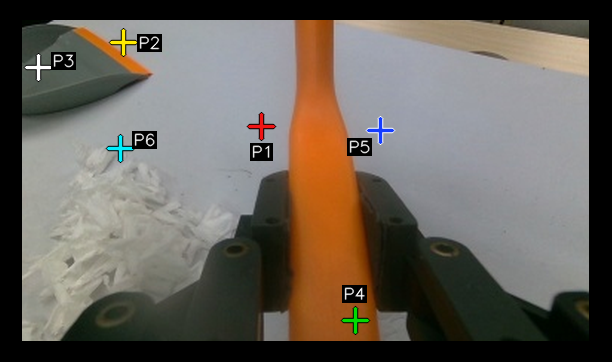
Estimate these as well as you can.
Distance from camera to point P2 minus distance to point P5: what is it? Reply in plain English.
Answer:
The additional distance from the camera to point P2, beyond point P5, is 0.137 meters.
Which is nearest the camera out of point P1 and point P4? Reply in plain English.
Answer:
Comparing point P1 and point P4, the smaller distance from the camera belongs to point P4.
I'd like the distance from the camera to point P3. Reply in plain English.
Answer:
Point P3 lies at roughly 0.358 meters from the camera.
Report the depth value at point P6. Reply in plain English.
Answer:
Measured from the camera, point P6 is 0.261 meters away.
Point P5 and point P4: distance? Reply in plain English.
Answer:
Taking depth into account, point P5 and point P4 are 0.195 meters apart.
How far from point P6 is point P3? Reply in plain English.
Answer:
As the crow flies, point P3 to point P6 is 0.210 meters.
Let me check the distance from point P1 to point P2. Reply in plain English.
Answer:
As the crow flies, point P1 to point P2 is 0.256 meters.
